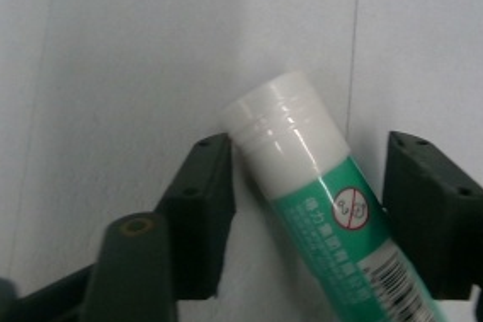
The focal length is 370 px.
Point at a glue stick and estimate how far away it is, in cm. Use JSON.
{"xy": [325, 200], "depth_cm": 8.8}
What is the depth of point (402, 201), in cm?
8.0
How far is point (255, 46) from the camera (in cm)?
11.3
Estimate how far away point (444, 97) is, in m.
0.12
